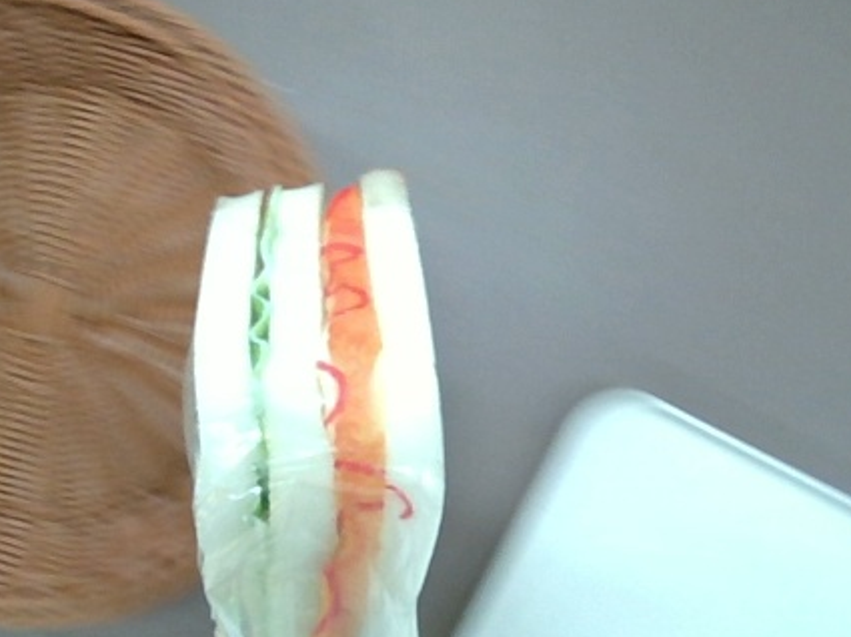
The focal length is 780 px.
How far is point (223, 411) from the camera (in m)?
0.148
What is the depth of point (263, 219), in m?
0.178
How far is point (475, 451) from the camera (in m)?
0.403
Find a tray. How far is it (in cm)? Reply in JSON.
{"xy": [767, 611], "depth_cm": 40.5}
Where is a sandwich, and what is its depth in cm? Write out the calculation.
Pixel: (317, 491)
Edges: (197, 532), (441, 513)
Size in the image = sqrt((441 - 197)^2 + (532 - 513)^2) = 245 px
Physical size ≈ 4.5 cm
Distance from the camera = focal length * physical size / size in the image = 780 * 4.5 / 245 = 14.3 cm
